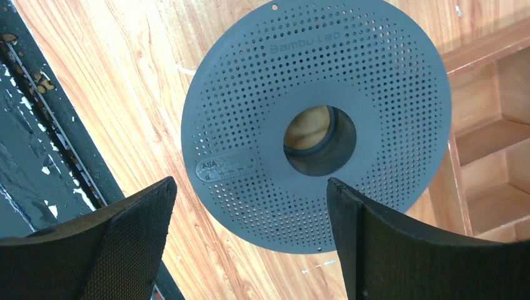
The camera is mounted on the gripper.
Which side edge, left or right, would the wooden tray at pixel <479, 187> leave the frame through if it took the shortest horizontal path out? right
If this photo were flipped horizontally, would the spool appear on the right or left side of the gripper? left
